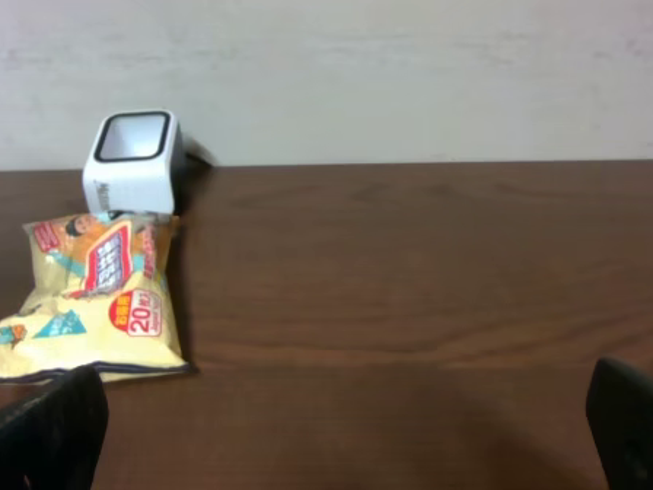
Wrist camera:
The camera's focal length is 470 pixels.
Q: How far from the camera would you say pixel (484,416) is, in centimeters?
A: Around 27.6 centimeters.
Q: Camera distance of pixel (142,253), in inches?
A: Around 14.2 inches.
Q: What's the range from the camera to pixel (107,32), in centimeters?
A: Around 54.5 centimeters.
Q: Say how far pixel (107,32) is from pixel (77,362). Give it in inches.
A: Around 16.6 inches.
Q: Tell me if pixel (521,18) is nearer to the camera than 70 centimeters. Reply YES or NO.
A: YES.
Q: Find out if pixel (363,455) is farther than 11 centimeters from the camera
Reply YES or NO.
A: YES.
